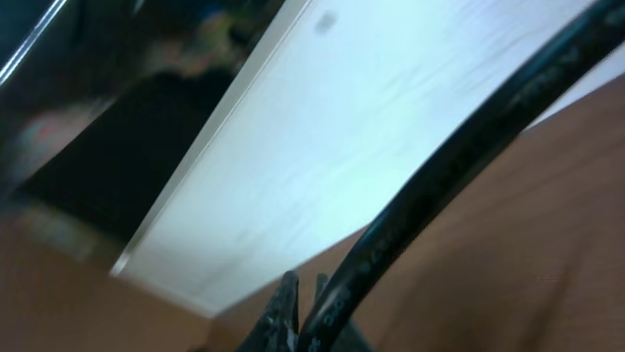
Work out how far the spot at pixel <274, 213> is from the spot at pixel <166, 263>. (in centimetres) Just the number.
49
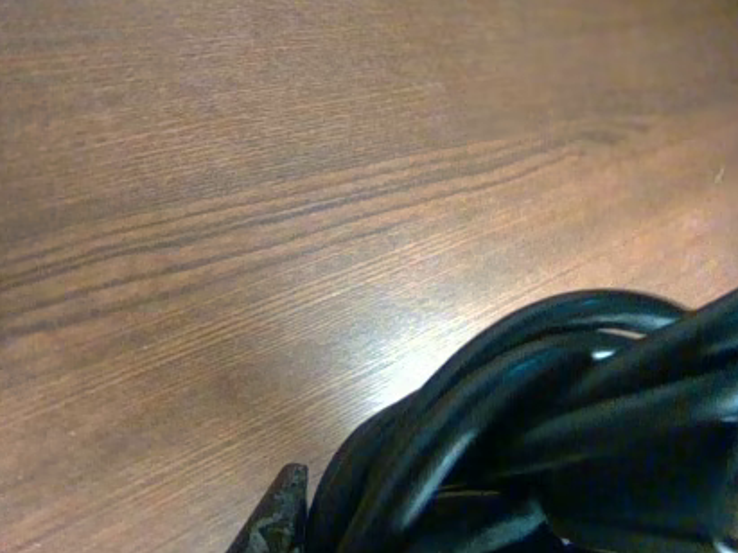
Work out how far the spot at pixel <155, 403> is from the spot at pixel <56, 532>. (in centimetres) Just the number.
6
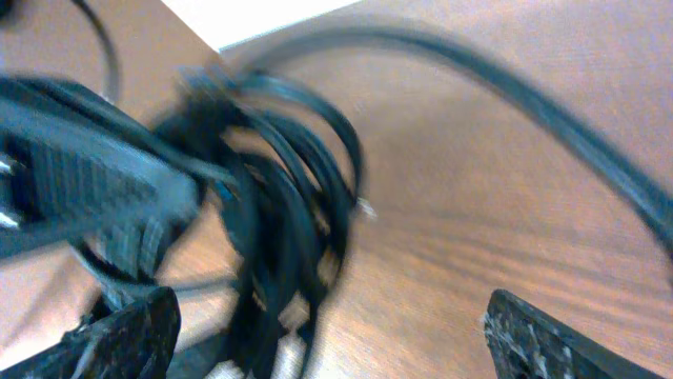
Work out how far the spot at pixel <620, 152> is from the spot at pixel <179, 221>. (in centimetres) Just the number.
27
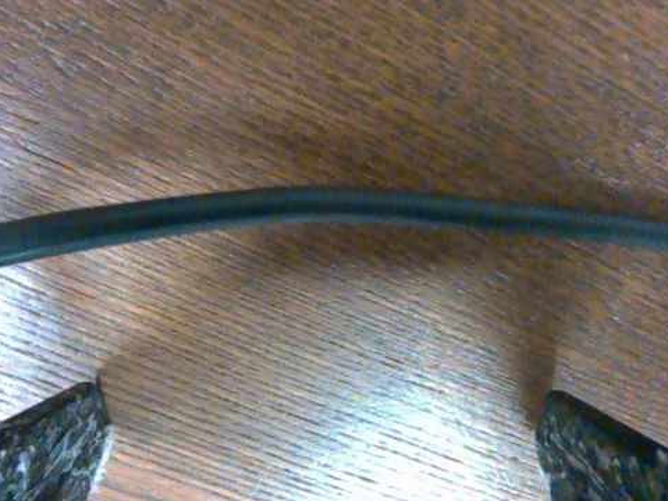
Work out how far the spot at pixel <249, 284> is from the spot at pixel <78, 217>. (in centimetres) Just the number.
3
